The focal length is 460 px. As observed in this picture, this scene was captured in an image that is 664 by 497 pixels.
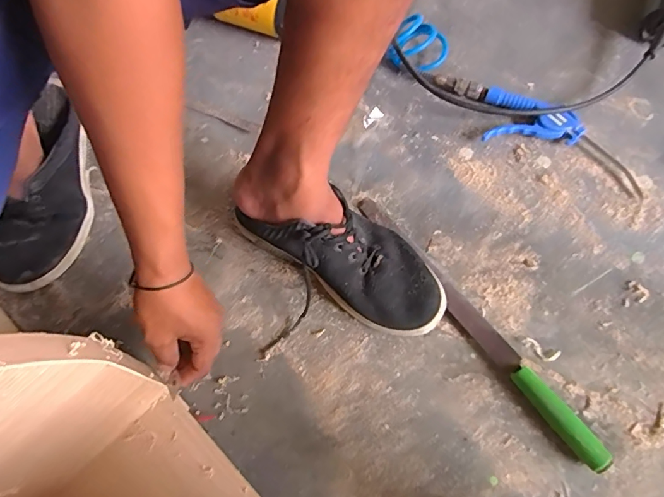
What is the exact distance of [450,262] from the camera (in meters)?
0.540

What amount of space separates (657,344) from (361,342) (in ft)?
1.043

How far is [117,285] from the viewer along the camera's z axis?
55.0 centimetres

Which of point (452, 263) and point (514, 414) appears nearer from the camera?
point (514, 414)

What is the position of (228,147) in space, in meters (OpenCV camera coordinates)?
(-0.142, -0.138, 0.627)

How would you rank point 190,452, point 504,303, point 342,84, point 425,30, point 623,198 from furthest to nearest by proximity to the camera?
point 425,30
point 623,198
point 504,303
point 190,452
point 342,84

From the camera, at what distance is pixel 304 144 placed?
0.434 m

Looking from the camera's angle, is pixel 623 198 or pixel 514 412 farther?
pixel 623 198

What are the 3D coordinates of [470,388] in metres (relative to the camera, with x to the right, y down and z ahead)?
(0.144, 0.146, 0.477)

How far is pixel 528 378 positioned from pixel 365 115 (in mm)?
389

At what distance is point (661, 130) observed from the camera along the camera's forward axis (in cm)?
62.0

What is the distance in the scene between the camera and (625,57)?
67.5cm

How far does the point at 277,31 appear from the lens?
686 millimetres

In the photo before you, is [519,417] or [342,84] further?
[519,417]

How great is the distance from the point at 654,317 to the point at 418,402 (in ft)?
0.926

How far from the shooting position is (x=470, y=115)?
638 mm

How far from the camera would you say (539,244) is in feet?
1.789

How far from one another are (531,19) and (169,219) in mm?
667

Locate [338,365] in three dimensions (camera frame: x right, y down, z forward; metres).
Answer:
(0.007, 0.125, 0.491)

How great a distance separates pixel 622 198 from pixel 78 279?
675 millimetres

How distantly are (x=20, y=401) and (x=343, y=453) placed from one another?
0.286 meters

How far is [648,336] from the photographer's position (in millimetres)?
498

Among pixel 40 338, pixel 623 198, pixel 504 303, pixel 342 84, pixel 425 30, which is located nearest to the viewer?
pixel 40 338
